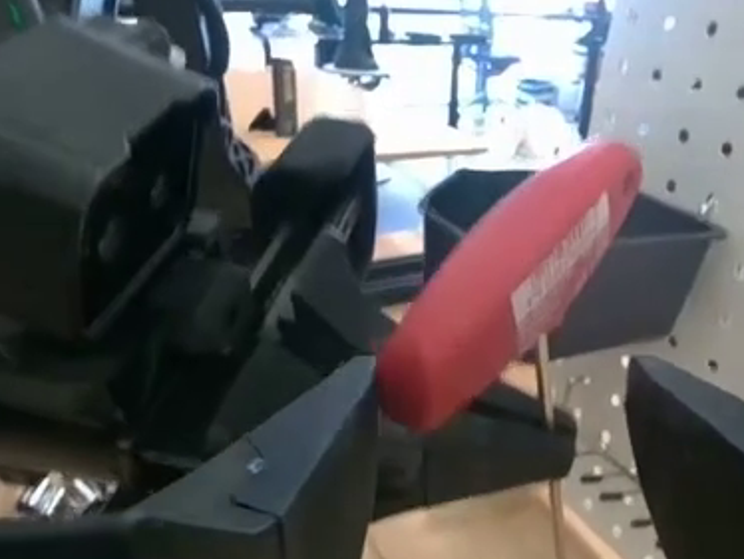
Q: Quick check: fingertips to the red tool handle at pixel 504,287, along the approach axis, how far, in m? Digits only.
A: 0.007
